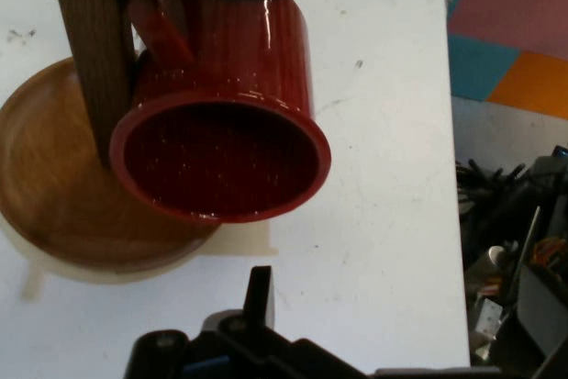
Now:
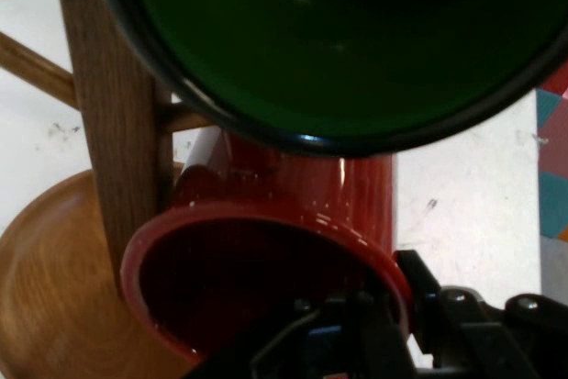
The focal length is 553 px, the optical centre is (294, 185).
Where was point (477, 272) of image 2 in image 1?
[398, 116]
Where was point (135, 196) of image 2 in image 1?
[107, 66]
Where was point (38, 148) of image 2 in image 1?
[0, 52]
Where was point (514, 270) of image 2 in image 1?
[428, 111]
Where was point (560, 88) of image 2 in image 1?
out of view
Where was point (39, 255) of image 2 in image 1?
[26, 141]
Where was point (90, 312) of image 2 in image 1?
[81, 181]
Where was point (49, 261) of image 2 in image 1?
[35, 145]
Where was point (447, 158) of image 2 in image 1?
[369, 24]
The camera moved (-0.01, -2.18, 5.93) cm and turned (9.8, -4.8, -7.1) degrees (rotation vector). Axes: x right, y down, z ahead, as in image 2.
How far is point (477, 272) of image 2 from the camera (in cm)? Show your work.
In image 1: (398, 116)
Lens distortion: small
With the camera's turn undone = (398, 116) rotated by (-9.8, 4.8, 7.1) degrees = (448, 227)
Parallax in y = 227 - 272 = -45 px
Pixels from centre = 227 - 185 = 42 px
Depth = (focal length * move down - pixels from centre * move ahead) / parallax = (553 * (-2.18) - 42 * 5.93) / (-45) = (-1205.54 - 249.06) / (-45) = -1454.6 / (-45) = 32.3 cm
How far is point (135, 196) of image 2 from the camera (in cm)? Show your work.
In image 1: (107, 66)
Lens distortion: small
With the camera's turn undone = (107, 66) rotated by (-9.8, 4.8, 7.1) degrees = (171, 146)
Parallax in y = 146 - 196 = -50 px
Pixels from centre = 146 - 185 = -39 px
Depth = (focal length * move down - pixels from centre * move ahead) / parallax = (553 * (-2.18) - (-39) * 5.93) / (-50) = (-1205.54 - (-231.27)) / (-50) = -974.27 / (-50) = 19.5 cm
